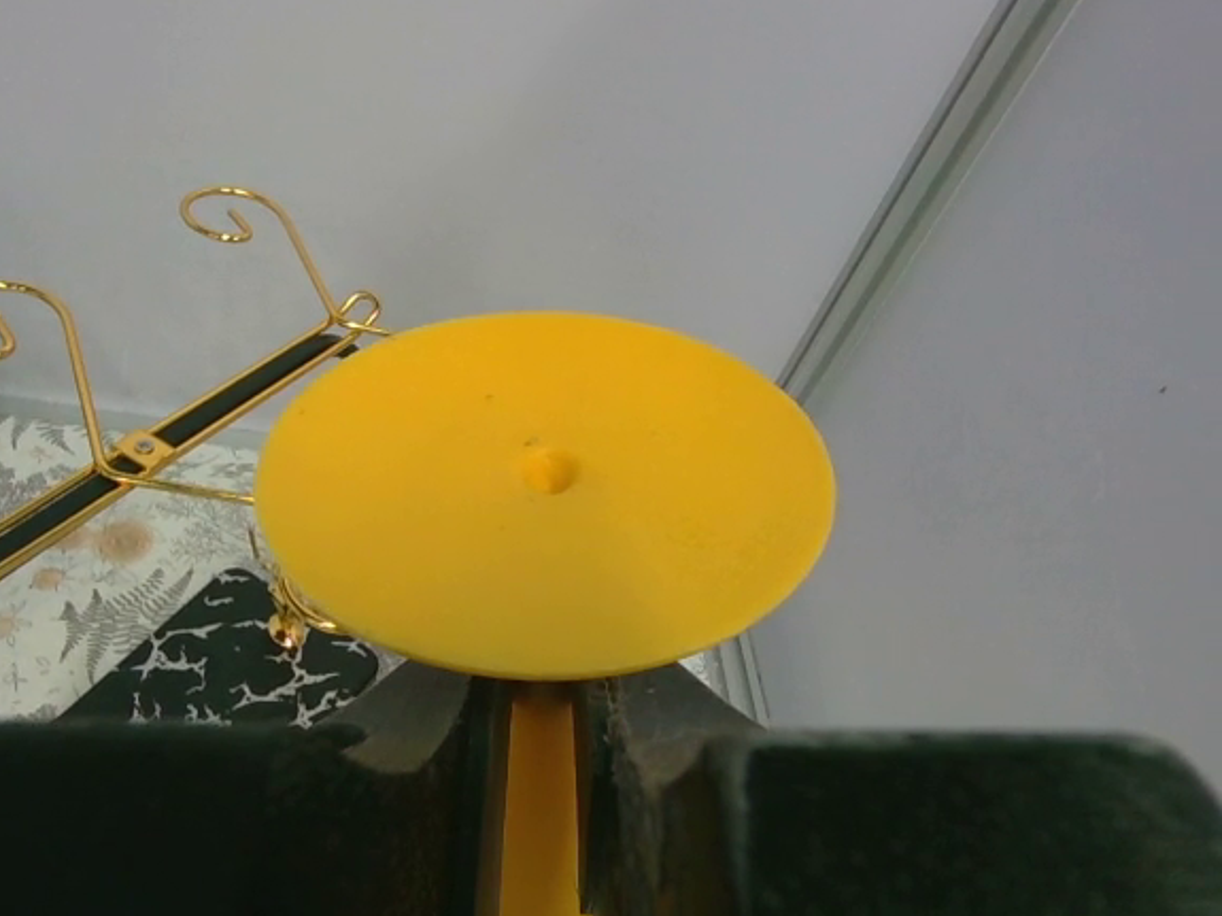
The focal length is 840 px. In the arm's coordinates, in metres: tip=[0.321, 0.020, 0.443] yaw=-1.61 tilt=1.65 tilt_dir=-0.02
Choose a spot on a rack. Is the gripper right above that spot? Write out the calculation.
Rack: pixel (139, 460)
Where the gripper would land: (545, 576)
Error right in the picture ≈ -0.135 m
Error up in the picture ≈ 0.148 m
Picture right, in the arm's axes = (cos(yaw), sin(yaw)) = (cos(-1.61), sin(-1.61)) = (-0.039, -0.999)
Picture up, in the arm's axes = (-sin(yaw), cos(yaw)) = (0.999, -0.039)
Move = error right × picture right + error up × picture up = -0.135 × (-0.039, -0.999) + 0.148 × (0.999, -0.039) = (0.153, 0.129) m
Target = tip + move = (0.321, 0.020) + (0.153, 0.129) = (0.474, 0.149) m
Distance to move = √(0.153² + 0.129²) = 0.200 m
Lined up (within 0.02 m)? 0.200 ≥ 0.02, so no
